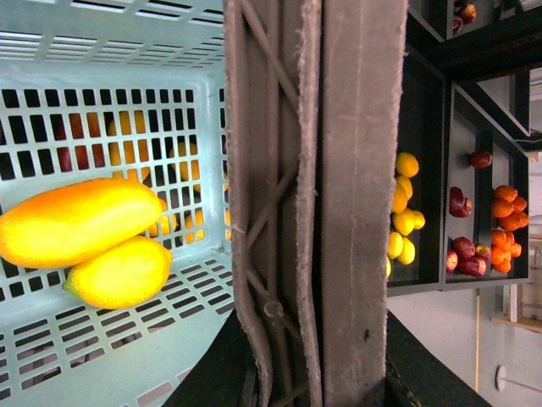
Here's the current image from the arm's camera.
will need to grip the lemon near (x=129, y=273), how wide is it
5.3 centimeters

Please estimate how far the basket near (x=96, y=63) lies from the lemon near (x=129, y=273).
17.3 centimeters

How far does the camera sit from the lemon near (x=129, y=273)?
27.5 centimeters

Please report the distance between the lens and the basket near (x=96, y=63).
27.2 centimeters

